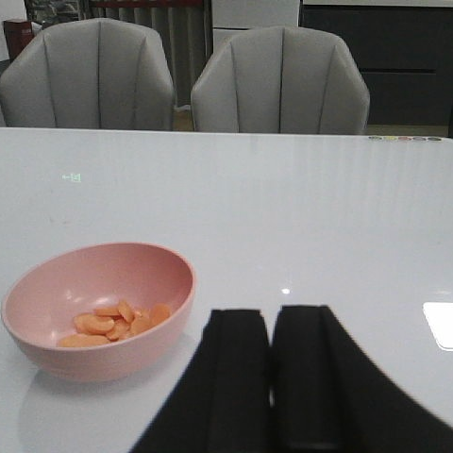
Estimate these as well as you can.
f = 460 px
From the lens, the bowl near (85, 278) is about 39.2 cm away.
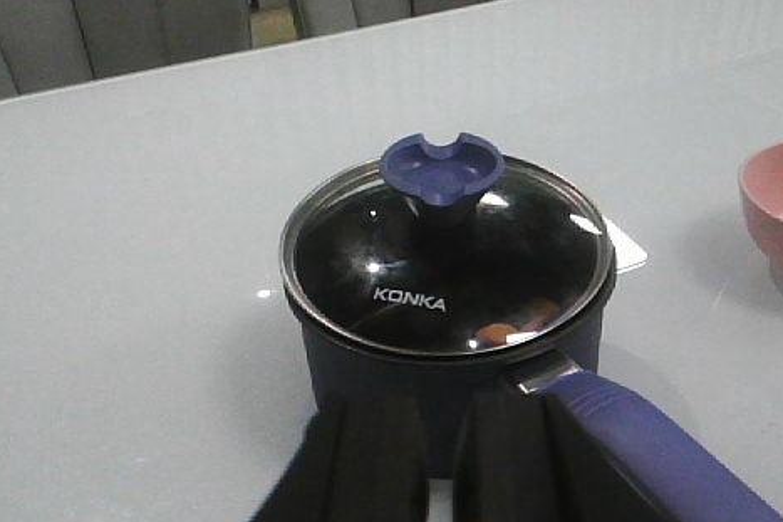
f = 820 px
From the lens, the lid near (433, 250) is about 40.0 cm away.
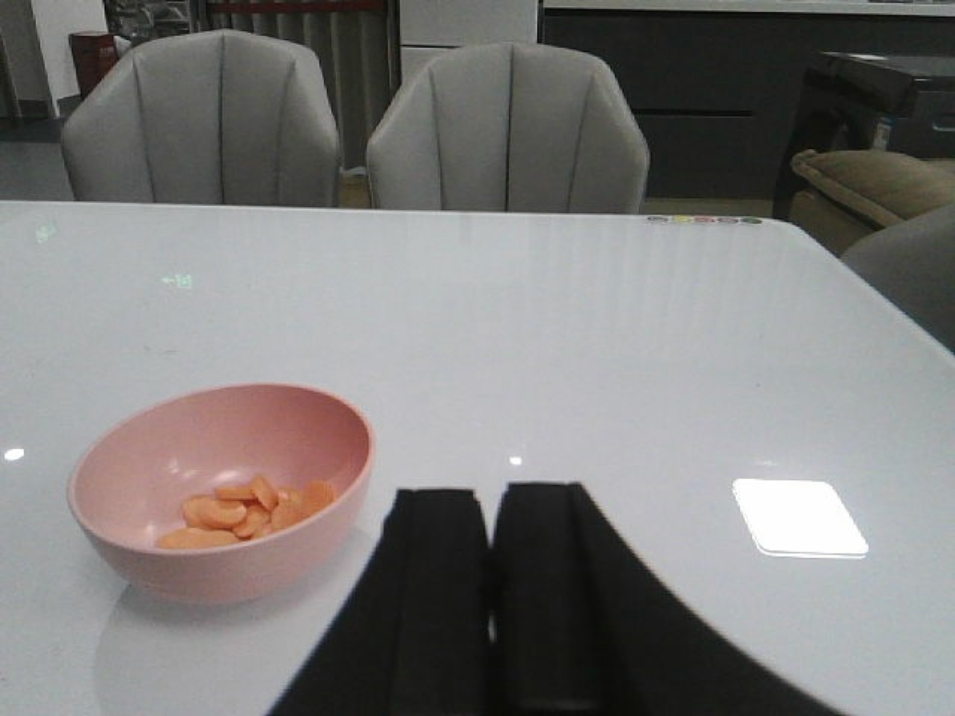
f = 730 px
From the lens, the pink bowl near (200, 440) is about 39.3 cm away.
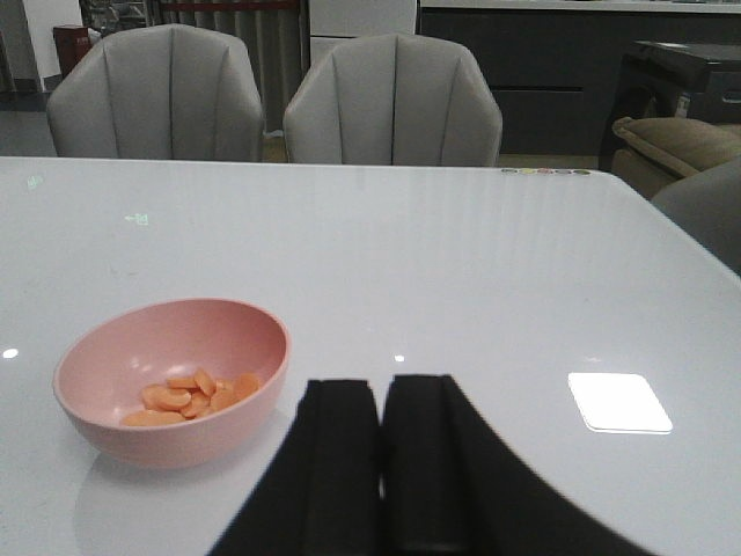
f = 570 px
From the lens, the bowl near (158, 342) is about 39.4 cm away.
